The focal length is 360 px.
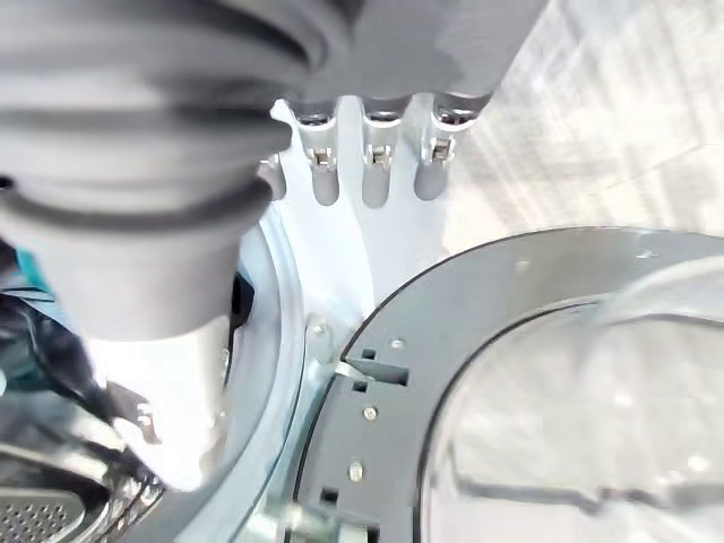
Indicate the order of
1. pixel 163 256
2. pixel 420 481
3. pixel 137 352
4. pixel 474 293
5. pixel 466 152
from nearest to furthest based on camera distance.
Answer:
pixel 163 256 < pixel 137 352 < pixel 420 481 < pixel 474 293 < pixel 466 152

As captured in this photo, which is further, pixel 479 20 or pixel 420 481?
pixel 420 481

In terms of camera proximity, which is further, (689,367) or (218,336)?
(689,367)

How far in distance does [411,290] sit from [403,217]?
0.341 ft

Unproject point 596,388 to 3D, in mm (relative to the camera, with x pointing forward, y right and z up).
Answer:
(209, 147, -58)

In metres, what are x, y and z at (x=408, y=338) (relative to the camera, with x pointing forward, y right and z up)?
(0.246, 0.045, -0.035)

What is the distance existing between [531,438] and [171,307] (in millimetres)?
196

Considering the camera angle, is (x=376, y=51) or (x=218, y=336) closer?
(x=376, y=51)

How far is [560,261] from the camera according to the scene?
0.272 metres

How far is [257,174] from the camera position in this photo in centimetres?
6.8

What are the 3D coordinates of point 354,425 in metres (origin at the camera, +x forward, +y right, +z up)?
(0.220, 0.006, -0.084)

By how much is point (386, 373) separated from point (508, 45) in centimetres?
18.6

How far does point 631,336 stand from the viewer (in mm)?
228

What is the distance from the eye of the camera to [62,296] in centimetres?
6.8

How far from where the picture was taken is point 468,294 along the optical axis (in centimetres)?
26.0

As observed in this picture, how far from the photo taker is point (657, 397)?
210 millimetres

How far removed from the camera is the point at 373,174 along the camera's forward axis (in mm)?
194

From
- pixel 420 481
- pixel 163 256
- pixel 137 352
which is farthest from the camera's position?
pixel 420 481

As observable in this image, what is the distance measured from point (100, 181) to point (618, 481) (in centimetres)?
25.0

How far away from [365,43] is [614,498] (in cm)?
23.1

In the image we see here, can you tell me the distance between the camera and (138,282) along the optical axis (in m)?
0.061

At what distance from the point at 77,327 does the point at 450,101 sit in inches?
4.95

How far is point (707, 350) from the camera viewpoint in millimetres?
206
